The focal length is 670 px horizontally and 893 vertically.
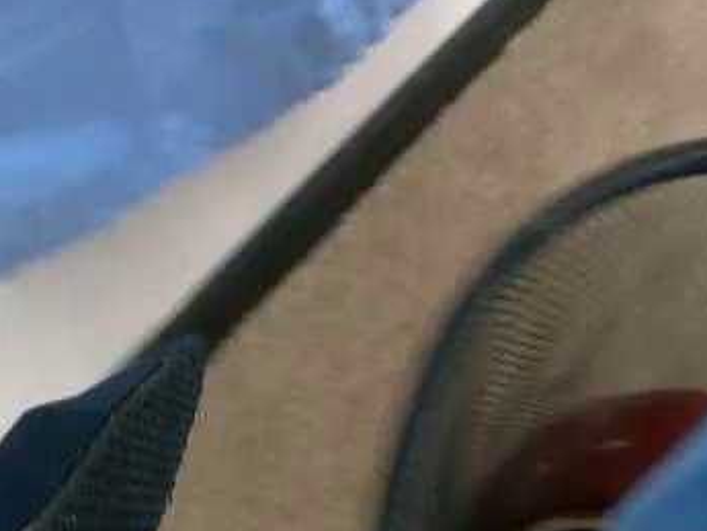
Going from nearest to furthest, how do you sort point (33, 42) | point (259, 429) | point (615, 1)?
1. point (33, 42)
2. point (259, 429)
3. point (615, 1)

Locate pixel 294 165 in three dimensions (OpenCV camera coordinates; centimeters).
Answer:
(-3.6, -4.6, 43.4)

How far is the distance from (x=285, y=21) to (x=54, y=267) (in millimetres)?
150

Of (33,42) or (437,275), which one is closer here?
(33,42)

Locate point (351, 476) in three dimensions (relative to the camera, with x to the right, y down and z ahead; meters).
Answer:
(-0.001, 0.103, 0.428)

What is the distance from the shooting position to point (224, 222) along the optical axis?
414 mm

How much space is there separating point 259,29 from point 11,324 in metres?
0.169

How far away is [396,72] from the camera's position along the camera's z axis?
1.524 feet

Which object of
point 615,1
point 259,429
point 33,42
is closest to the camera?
point 33,42

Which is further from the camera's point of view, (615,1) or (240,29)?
(615,1)

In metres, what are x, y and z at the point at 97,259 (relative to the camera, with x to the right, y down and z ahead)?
(-0.130, -0.001, 0.356)

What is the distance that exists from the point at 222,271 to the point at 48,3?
19.8 centimetres

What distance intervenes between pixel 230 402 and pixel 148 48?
22.2 cm

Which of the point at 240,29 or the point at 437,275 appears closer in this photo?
the point at 240,29

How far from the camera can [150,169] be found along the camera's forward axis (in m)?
0.299

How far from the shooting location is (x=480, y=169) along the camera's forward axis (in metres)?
0.511

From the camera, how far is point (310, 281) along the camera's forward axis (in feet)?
1.581

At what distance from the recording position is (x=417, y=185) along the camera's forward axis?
0.507 metres

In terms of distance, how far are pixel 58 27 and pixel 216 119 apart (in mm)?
66

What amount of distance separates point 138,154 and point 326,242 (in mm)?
212

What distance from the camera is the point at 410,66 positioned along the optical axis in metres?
0.475

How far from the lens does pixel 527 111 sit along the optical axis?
529 millimetres

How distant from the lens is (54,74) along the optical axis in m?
0.261
